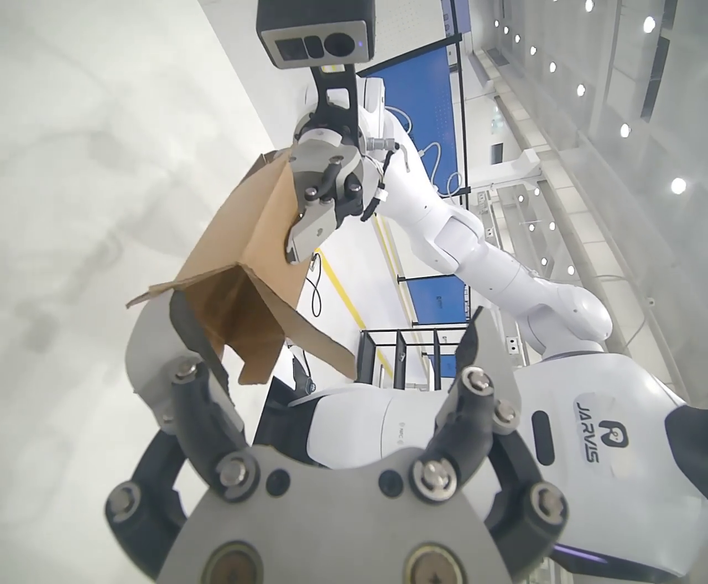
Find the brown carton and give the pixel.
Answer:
(243, 260)

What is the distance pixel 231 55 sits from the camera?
1298 mm

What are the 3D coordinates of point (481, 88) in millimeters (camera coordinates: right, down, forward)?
(2988, -4350, 5249)

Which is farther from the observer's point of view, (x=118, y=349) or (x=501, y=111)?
(x=501, y=111)

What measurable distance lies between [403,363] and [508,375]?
2.629m

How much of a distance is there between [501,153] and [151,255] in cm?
675.7

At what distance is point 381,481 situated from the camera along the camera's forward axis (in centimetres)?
6.1

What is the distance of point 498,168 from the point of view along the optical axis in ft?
16.238

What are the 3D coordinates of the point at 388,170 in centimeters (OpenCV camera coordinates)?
(5.7, -14.7, 30.4)

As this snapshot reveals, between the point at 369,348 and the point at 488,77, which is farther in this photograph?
the point at 488,77

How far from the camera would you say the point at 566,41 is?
380.0cm

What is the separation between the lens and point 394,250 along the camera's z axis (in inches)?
156.46

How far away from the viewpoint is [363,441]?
516 millimetres

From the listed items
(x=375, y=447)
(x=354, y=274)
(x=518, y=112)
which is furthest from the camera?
(x=518, y=112)

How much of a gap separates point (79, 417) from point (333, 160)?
1.091 ft

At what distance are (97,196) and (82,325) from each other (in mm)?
136

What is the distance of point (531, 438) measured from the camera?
1.144ft

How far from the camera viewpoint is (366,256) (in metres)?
3.087
